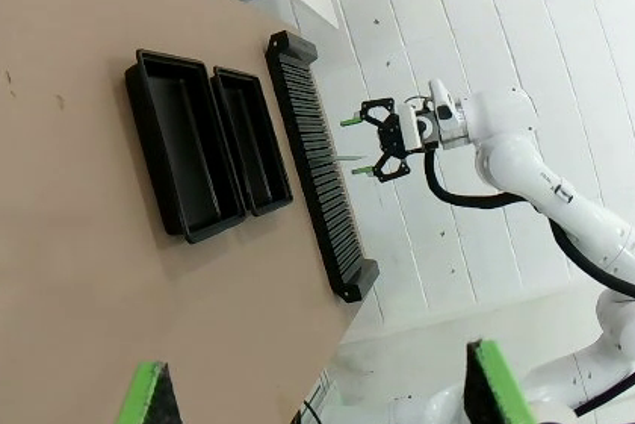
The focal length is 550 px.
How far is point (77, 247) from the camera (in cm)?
38.1
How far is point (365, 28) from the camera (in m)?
2.08
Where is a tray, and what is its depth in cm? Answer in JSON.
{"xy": [171, 96], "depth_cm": 56.5}
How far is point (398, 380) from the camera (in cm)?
211.8
